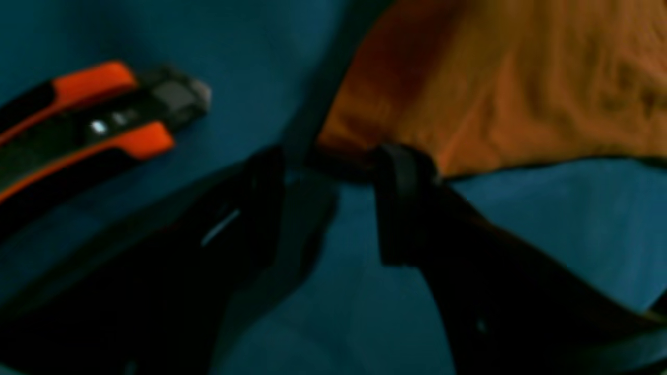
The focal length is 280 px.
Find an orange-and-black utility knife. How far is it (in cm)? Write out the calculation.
Location: (94, 123)
Endpoints: (58, 77), (111, 176)
Size in pixels = √((111 - 58)² + (176 - 77)²) = 112 px
Physical size ≈ 3.2 cm
Distance = focal length × physical size / size in pixels = 280 × 3.2 / 112 = 8.0 cm
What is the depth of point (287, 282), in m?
0.124
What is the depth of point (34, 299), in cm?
9.6
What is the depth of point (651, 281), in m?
0.217
